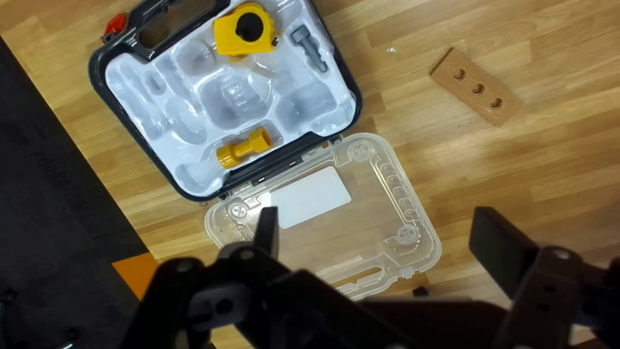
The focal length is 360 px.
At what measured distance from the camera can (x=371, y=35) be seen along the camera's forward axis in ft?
1.387

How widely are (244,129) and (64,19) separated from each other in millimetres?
262

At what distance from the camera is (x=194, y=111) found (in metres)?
0.426

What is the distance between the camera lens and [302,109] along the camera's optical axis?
1.444ft

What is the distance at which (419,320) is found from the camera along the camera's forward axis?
8.9 centimetres

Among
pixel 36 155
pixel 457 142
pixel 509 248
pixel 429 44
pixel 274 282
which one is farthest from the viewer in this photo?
pixel 36 155

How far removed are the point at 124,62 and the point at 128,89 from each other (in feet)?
0.105

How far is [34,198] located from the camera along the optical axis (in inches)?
54.09

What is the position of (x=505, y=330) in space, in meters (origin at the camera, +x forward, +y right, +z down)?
(0.075, 0.041, 0.032)

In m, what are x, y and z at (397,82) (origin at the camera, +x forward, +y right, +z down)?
(0.443, 0.108, -0.118)

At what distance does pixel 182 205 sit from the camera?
53.5cm

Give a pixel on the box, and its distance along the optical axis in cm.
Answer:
(232, 102), 44.4 cm

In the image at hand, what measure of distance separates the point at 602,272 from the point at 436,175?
0.387 m

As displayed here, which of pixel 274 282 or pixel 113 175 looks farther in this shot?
pixel 113 175

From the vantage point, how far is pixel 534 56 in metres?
0.416

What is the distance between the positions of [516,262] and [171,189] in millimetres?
487

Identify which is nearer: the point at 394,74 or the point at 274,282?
the point at 274,282

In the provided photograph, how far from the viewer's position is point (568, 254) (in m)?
0.116
